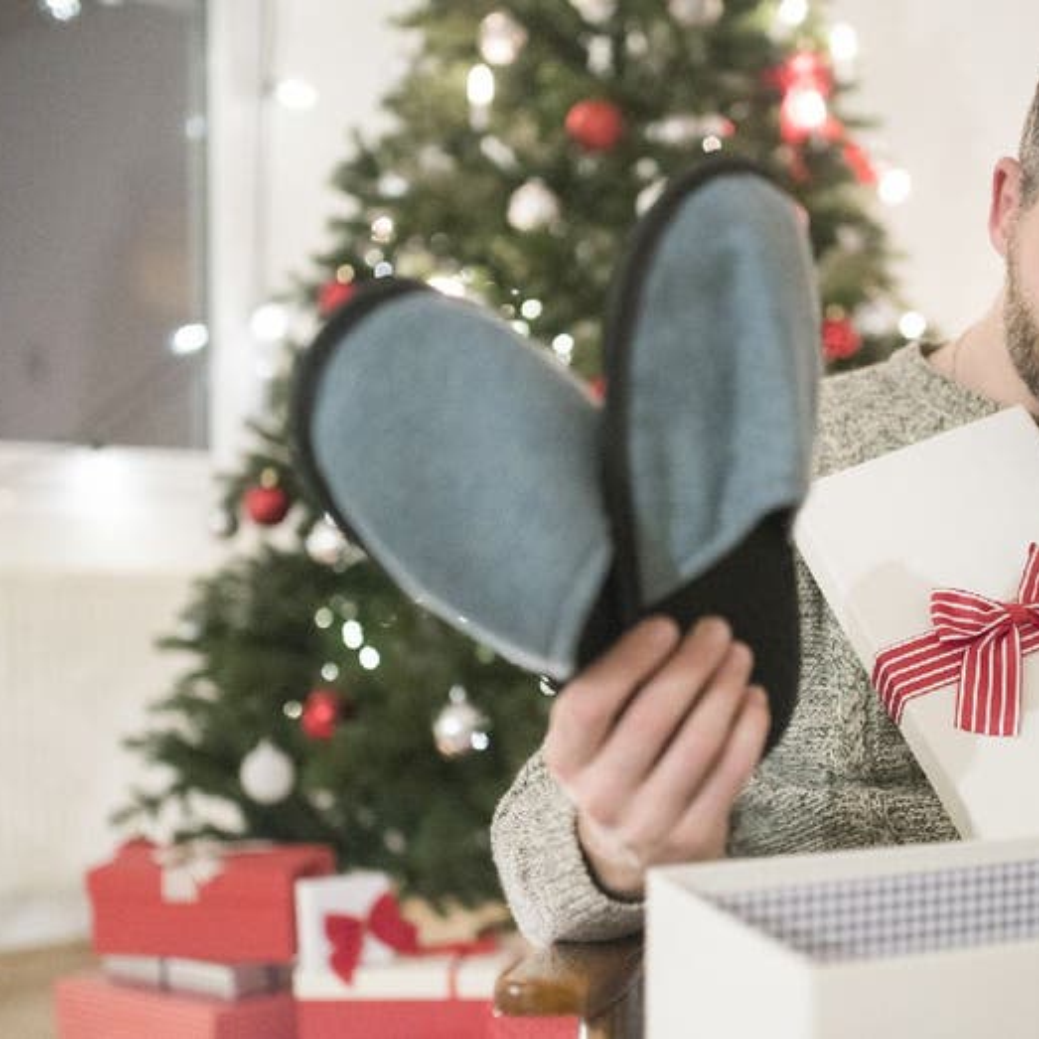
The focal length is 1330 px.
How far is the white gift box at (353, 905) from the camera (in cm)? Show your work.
Edge pixels: (352, 872), (352, 970)
Real span ≈ 14.2 cm
Span in pixels = 970 - 872 = 98 px
Depth = focal length * real span / span in pixels = 1330 * 14.2 / 98 = 192.7 cm
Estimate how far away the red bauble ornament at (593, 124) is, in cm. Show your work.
Edge pixels: (564, 124), (623, 124)
Real span ≈ 9.0 cm
Span in pixels = 623 - 564 = 59 px
Depth = focal length * real span / span in pixels = 1330 * 9.0 / 59 = 202.9 cm
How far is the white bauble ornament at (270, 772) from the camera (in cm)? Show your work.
Edge pixels: (266, 739), (266, 805)
Real span ≈ 10.7 cm
Span in pixels = 805 - 739 = 66 px
Depth = focal length * real span / span in pixels = 1330 * 10.7 / 66 = 215.6 cm
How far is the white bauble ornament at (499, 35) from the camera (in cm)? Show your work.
Edge pixels: (501, 11), (501, 66)
Real span ≈ 8.5 cm
Span in pixels = 66 - 11 = 55 px
Depth = focal length * real span / span in pixels = 1330 * 8.5 / 55 = 205.5 cm
